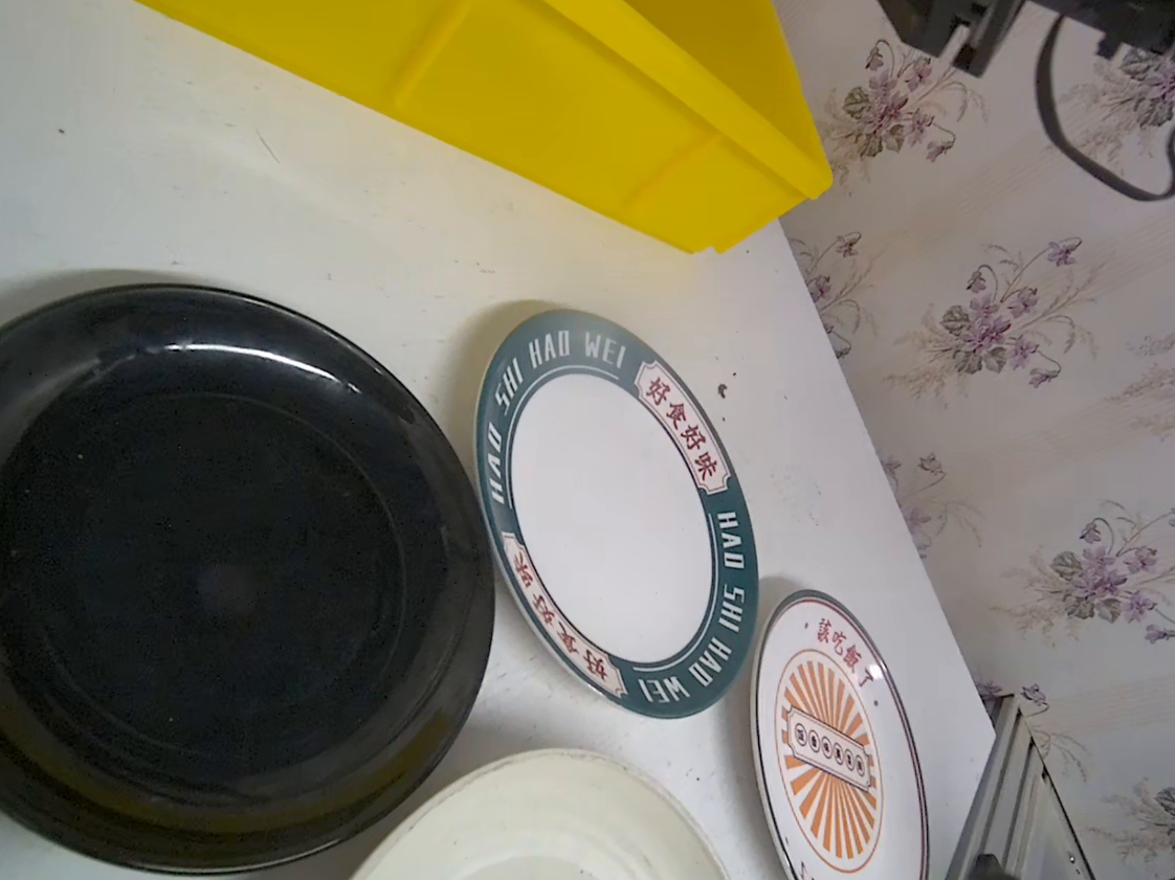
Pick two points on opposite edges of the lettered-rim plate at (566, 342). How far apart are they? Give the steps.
True span ≈ 17.7 cm
Opposite edges: (565, 310), (667, 717)
Span in pixels = √((667 - 565)² + (717 - 310)²) = 420 px
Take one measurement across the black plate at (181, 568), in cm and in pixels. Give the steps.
True span ≈ 14.1 cm
Opposite edges: (182, 287), (182, 871)
Span in pixels = 871 - 287 = 584 px
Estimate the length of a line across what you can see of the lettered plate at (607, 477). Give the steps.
True span ≈ 17.8 cm
Opposite edges: (537, 315), (695, 711)
Span in pixels = √((695 - 537)² + (711 - 315)²) = 426 px
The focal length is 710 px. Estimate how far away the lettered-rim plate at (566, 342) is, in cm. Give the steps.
Distance from the camera = focal length · true span / span in pixels = 710 · 17.7 / 420 = 29.9 cm
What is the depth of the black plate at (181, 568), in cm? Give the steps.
Distance from the camera = focal length · true span / span in pixels = 710 · 14.1 / 584 = 17.1 cm
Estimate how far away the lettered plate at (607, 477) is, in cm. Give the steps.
Distance from the camera = focal length · true span / span in pixels = 710 · 17.8 / 426 = 29.7 cm
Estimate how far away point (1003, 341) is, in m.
0.635
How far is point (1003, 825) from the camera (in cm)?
56.3
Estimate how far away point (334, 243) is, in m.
0.266
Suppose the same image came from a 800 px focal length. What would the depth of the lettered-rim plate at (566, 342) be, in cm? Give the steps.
Distance from the camera = focal length · true span / span in pixels = 800 · 17.7 / 420 = 33.7 cm
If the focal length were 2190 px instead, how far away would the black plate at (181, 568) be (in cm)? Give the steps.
Distance from the camera = focal length · true span / span in pixels = 2190 · 14.1 / 584 = 52.9 cm
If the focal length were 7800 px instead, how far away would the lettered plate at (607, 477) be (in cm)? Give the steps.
Distance from the camera = focal length · true span / span in pixels = 7800 · 17.8 / 426 = 325.9 cm
